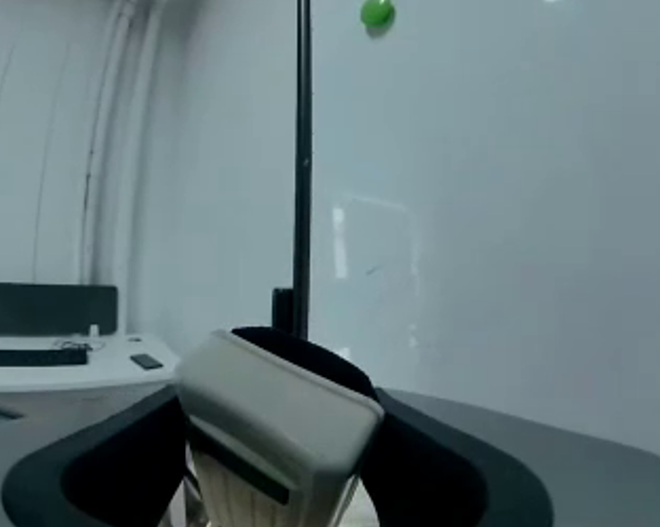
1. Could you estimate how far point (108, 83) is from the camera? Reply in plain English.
It's about 1.31 m away.
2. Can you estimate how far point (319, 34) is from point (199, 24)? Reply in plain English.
They're about 1.85 m apart.
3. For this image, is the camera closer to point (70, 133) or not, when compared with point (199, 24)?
Yes.
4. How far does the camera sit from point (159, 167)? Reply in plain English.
1.56 m.
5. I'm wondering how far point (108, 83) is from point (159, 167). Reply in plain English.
They're about 0.57 m apart.
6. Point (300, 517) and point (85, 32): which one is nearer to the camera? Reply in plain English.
Point (300, 517), it seems.
